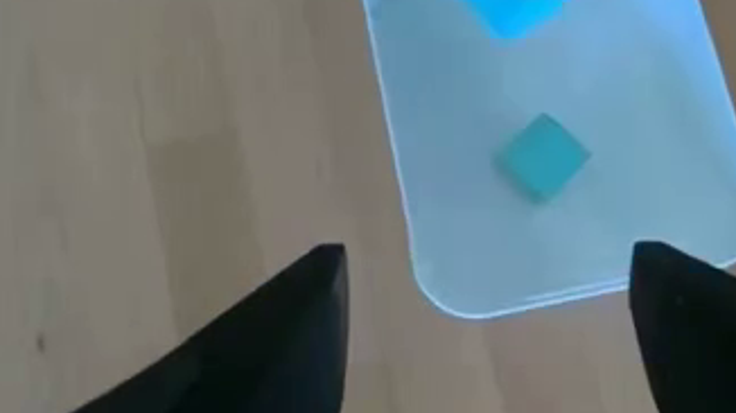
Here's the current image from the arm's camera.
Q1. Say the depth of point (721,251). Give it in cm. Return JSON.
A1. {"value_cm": 28.5}

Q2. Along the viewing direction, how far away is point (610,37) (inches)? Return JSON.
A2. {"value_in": 14.6}

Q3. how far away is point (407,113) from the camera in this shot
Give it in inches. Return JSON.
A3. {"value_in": 14.6}

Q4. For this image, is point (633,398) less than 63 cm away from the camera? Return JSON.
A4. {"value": true}

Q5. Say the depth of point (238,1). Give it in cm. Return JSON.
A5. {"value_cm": 39.5}

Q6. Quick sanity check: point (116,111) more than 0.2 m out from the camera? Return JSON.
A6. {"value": true}

